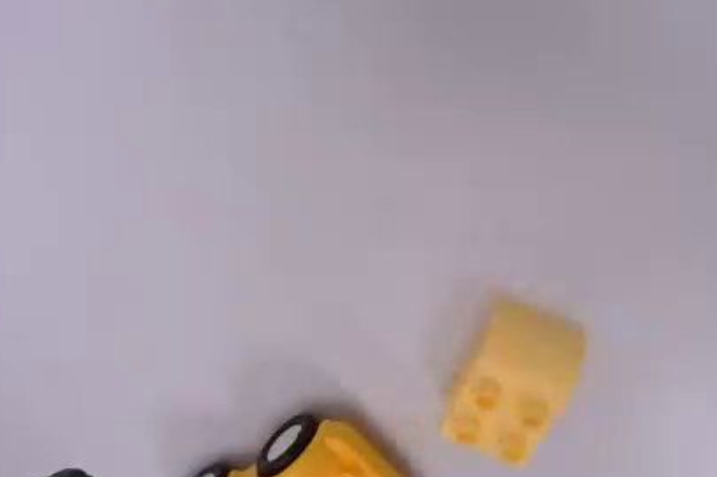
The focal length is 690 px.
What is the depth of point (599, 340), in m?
0.23
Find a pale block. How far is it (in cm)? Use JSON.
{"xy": [518, 384], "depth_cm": 22.2}
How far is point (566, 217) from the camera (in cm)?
21.4
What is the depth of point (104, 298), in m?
0.25
